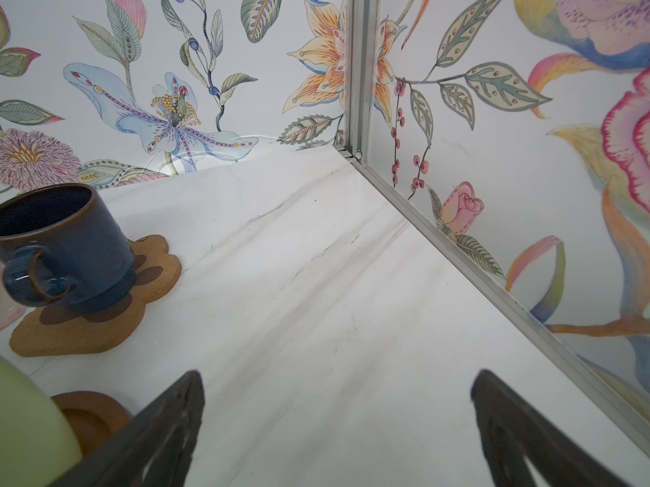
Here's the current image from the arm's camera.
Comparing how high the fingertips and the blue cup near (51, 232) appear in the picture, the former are lower.
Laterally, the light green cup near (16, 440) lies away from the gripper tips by 4.8 inches to the left.
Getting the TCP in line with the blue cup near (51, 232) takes 6.9 inches to the left and 0.4 inches up.
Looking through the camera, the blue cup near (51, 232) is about 6.7 inches away.
